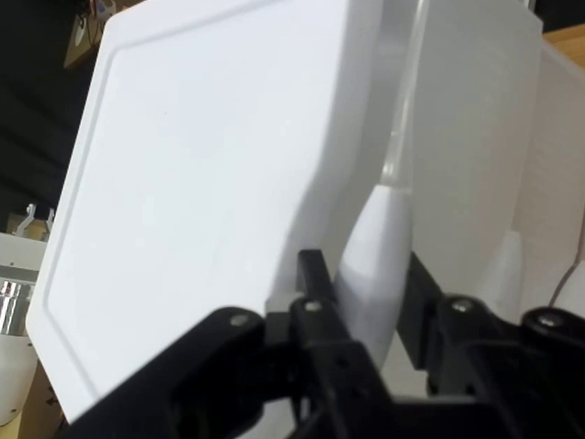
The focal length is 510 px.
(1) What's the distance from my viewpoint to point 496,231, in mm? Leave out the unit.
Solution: 223
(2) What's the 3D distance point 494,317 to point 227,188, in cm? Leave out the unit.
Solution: 13.6
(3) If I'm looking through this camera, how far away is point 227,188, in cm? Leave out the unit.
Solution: 23.1
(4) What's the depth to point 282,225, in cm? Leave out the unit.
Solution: 19.0
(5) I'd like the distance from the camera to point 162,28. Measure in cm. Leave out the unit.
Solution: 33.9
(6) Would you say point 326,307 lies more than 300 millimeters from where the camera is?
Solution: Nope
